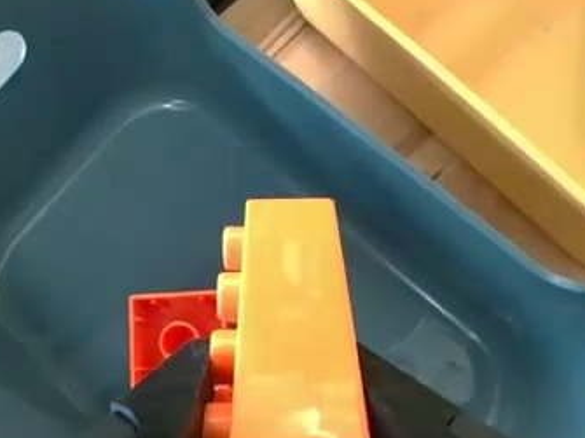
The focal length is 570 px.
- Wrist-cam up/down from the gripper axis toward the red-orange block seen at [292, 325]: up
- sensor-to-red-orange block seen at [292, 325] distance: 9.2 cm
